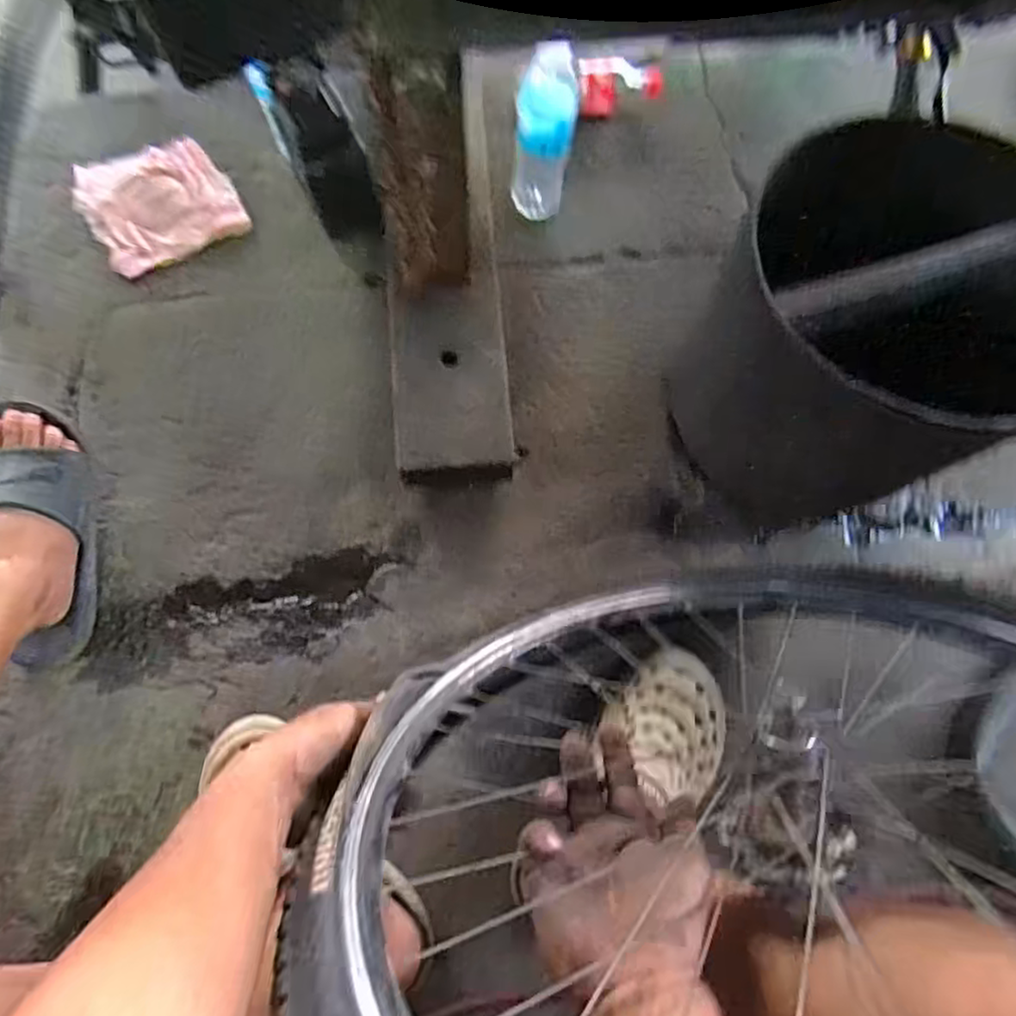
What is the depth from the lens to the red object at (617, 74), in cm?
90.9
